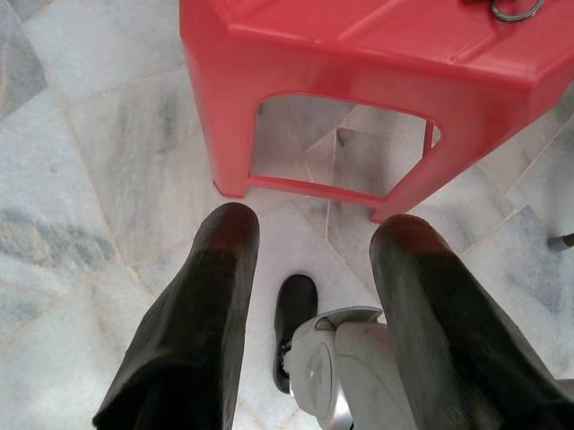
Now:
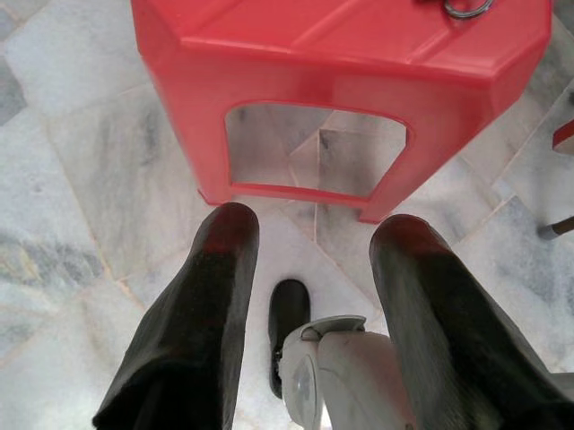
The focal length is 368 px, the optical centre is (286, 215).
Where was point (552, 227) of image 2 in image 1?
[563, 239]
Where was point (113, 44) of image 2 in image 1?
[136, 30]
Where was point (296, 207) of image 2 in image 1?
[309, 203]
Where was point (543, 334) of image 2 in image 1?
[547, 345]
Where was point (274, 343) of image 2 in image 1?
[280, 337]
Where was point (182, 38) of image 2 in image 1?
[230, 25]
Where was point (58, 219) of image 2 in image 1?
[72, 201]
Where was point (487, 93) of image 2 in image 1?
[526, 98]
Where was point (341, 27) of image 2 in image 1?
[386, 23]
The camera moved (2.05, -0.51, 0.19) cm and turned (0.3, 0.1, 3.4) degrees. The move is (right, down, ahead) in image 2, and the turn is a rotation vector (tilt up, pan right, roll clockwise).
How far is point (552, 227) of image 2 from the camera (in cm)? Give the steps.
Match in image 1: (563, 239)
Lens distortion: small
With the camera's turn undone = (563, 239) rotated by (-0.3, -0.1, -3.4) degrees = (563, 224)
Parallax in x = 563 - 552 = 11 px
Pixels from centre = 563 - 286 = 277 px
Depth = (focal length * move right - pixels from centre * move ahead) / parallax = (368 * 2.05 - 277 * 0.19) / 11 = (754.4 - 52.63) / 11 = 701.77 / 11 = 63.8 cm
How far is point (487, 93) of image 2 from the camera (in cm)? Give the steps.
Match in image 1: (526, 98)
Lens distortion: small
With the camera's turn undone = (526, 98) rotated by (-0.3, -0.1, -3.4) degrees = (517, 86)
Parallax in x = 517 - 487 = 30 px
Pixels from centre = 517 - 286 = 231 px
Depth = (focal length * move right - pixels from centre * move ahead) / parallax = (368 * 2.05 - 231 * 0.19) / 30 = (754.4 - 43.89) / 30 = 710.51 / 30 = 23.7 cm
